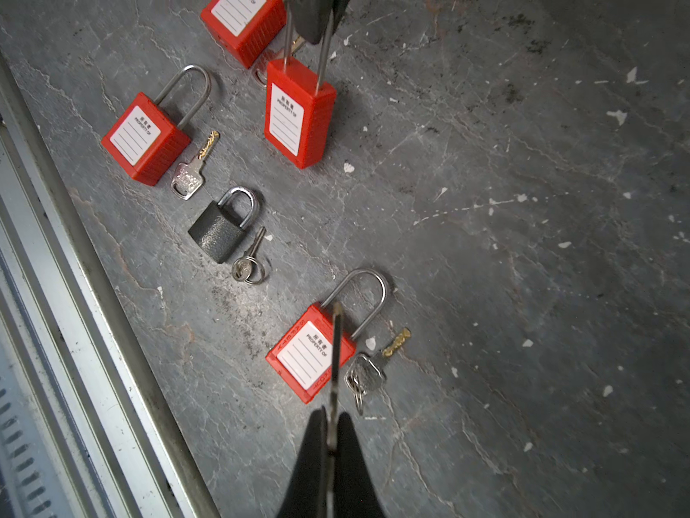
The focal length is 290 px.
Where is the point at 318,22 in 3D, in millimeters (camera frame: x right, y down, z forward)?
(-13, -100, 132)

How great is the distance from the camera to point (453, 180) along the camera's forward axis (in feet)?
0.643

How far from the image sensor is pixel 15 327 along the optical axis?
0.707 feet

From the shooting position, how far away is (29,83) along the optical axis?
0.739 feet

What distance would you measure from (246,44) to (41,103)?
18.4 centimetres

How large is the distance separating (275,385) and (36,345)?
19.4cm

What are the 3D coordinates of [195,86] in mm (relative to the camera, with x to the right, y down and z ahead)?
(-113, -122, 214)

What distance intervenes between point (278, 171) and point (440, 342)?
15.5 cm

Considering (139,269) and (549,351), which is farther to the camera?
(139,269)

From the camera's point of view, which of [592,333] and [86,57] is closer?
[592,333]

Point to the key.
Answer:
(336, 350)

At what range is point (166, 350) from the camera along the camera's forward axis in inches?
8.17

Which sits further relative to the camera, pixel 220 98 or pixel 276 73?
pixel 220 98

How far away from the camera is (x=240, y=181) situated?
0.208 meters

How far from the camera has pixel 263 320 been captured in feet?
0.664

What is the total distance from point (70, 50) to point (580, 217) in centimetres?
39.3

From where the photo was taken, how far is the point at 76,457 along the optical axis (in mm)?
208

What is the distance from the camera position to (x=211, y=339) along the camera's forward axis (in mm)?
205
